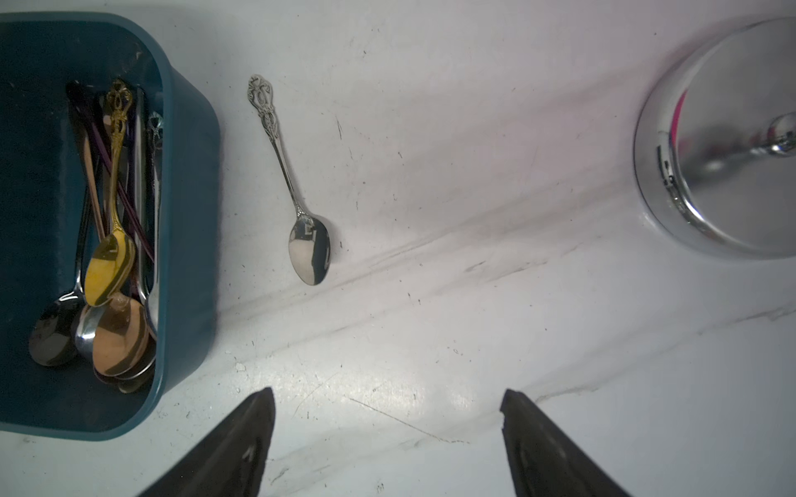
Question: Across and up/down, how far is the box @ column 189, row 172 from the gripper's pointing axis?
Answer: Left by 13.3 cm / up by 4.7 cm.

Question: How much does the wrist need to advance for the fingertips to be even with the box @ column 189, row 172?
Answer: 12.4 cm.

